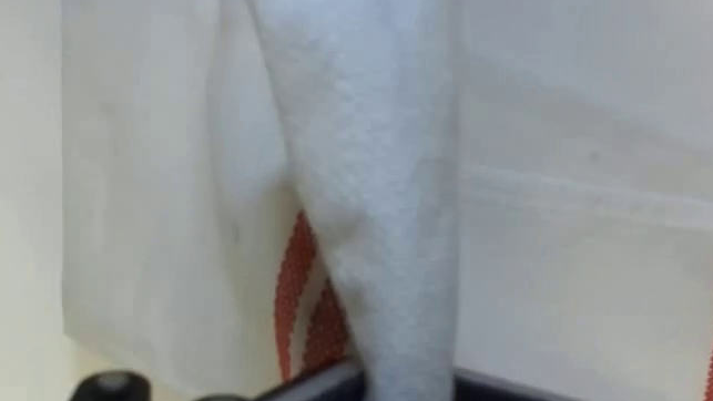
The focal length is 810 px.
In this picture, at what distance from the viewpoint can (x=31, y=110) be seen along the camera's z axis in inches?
12.99

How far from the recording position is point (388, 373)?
0.14 metres

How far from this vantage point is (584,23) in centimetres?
32.7

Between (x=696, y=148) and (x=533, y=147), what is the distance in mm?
59

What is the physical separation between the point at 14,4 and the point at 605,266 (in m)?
0.26

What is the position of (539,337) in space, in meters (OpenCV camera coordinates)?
(0.072, 0.055, 0.333)

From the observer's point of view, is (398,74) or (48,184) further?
(48,184)

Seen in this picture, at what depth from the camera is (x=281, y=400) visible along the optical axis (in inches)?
5.33

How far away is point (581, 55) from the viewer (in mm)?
328

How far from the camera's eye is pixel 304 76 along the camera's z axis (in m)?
0.15

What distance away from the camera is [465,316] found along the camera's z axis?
0.33 meters

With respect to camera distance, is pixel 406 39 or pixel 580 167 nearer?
pixel 406 39

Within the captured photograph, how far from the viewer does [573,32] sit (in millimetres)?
327

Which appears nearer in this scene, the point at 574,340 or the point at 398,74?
the point at 398,74

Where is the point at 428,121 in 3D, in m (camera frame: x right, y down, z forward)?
(0.013, -0.014, 0.155)

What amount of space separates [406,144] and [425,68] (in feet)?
0.05

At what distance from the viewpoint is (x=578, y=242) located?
33.1cm

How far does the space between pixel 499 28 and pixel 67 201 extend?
18.1 centimetres

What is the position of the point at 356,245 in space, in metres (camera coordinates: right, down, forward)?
(0.000, 0.009, 0.156)
